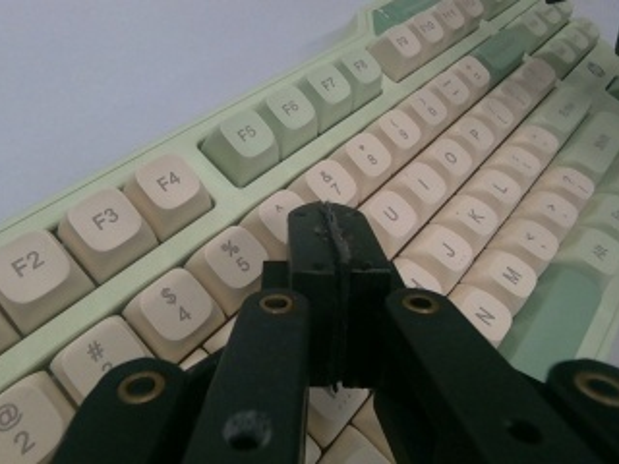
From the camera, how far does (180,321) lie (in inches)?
3.64

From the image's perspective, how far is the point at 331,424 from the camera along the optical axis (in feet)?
0.31

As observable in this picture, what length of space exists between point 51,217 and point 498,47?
0.19m

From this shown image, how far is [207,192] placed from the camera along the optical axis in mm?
119

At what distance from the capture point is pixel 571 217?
151 mm

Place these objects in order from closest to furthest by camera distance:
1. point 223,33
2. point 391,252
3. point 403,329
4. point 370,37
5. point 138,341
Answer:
1. point 403,329
2. point 138,341
3. point 391,252
4. point 370,37
5. point 223,33

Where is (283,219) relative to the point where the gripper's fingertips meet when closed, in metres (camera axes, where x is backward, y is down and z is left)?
(-0.001, -0.005, 0.009)

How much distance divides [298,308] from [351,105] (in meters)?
0.10

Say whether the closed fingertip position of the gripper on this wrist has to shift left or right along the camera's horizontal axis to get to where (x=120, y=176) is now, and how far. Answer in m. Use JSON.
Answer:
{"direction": "left", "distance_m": 0.050}

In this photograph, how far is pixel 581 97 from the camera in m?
0.19

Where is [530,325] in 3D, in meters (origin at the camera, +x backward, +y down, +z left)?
(-0.125, 0.027, -0.063)

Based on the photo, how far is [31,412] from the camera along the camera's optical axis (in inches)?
2.97

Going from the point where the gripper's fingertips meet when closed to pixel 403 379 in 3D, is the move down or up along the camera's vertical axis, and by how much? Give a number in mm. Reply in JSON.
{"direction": "down", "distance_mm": 22}

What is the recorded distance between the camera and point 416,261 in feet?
0.41

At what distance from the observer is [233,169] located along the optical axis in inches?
4.79

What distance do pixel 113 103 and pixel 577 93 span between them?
7.89 inches

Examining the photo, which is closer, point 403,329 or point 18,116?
point 403,329

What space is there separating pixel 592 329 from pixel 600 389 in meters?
0.09

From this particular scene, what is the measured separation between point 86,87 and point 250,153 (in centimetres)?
9.5

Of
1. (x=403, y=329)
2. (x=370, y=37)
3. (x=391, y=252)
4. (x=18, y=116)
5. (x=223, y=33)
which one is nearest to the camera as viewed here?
(x=403, y=329)

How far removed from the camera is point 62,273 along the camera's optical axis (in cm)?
8.8

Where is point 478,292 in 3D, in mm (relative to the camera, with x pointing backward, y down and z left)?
(-124, 17, -48)

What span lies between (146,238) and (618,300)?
151 mm

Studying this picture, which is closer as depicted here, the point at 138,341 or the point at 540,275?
the point at 138,341

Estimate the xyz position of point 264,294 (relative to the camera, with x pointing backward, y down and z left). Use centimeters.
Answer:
(-7.2, 1.1, 0.8)

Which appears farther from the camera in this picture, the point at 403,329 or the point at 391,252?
the point at 391,252

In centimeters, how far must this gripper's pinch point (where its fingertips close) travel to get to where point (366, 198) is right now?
3.0
